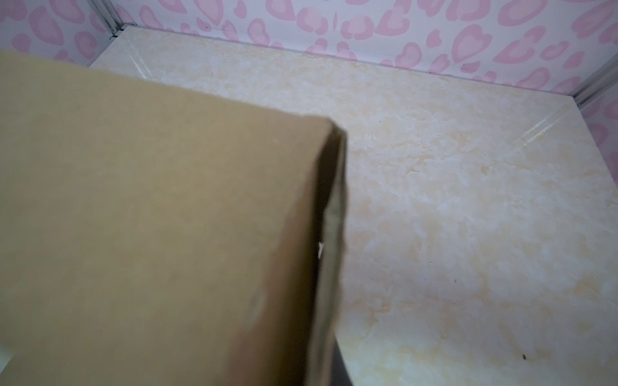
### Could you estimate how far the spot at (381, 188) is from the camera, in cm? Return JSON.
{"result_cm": 38.2}

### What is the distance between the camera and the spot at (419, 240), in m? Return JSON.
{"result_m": 0.344}

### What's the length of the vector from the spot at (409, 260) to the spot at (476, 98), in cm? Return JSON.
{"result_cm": 40.3}

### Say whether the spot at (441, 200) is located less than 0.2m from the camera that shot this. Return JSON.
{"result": false}

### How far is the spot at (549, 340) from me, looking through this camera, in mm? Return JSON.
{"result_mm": 291}

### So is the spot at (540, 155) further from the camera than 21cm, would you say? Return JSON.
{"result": true}

